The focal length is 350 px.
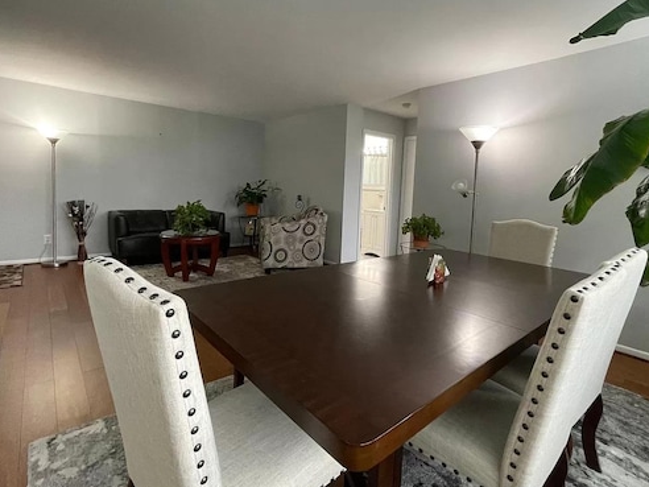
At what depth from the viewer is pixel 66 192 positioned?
5.12 meters

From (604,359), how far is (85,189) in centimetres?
610

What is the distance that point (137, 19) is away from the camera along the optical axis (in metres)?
2.58

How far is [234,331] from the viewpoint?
111cm

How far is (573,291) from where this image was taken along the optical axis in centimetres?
76

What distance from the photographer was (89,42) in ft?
10.2

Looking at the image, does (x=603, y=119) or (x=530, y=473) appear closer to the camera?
(x=530, y=473)

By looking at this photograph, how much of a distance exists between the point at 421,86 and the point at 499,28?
154 centimetres

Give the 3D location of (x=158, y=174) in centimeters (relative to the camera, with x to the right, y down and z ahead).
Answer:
(-264, -113, 581)

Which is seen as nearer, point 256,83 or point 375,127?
point 256,83

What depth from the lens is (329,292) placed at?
1.51 m

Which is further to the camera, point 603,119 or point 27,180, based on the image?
point 27,180

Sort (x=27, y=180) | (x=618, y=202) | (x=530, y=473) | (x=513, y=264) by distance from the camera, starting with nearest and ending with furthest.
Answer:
1. (x=530, y=473)
2. (x=513, y=264)
3. (x=618, y=202)
4. (x=27, y=180)

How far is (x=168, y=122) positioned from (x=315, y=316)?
5623 mm

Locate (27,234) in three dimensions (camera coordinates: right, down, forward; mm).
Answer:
(-3912, -148, 4959)

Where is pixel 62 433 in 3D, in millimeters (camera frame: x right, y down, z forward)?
(-1208, 876, 1792)

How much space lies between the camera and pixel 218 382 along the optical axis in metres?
2.19

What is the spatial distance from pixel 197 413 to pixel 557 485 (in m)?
1.14

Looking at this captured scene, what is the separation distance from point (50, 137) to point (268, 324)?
196 inches

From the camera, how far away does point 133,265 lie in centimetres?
502

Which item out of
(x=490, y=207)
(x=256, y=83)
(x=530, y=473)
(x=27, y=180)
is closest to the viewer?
(x=530, y=473)

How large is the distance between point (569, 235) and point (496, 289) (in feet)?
5.94

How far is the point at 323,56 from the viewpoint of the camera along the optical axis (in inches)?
121
